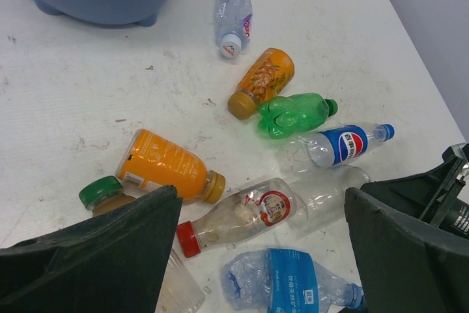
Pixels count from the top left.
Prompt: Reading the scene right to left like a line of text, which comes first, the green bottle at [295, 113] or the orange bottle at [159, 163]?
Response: The green bottle.

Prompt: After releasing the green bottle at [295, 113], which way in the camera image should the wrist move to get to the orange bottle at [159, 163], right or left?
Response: Left.

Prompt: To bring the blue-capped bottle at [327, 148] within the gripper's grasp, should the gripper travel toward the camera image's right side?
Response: Yes.

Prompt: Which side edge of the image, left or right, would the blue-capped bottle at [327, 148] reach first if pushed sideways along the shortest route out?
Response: Right.

